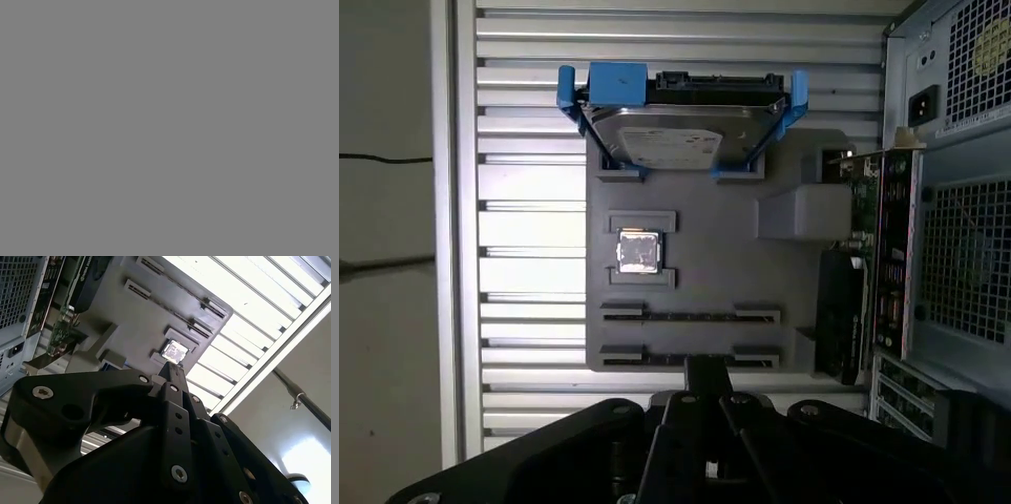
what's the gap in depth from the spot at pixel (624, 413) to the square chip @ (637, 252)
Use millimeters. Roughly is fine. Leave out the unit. 227
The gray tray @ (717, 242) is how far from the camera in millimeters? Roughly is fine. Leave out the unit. 346
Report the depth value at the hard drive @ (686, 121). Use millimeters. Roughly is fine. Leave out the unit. 210
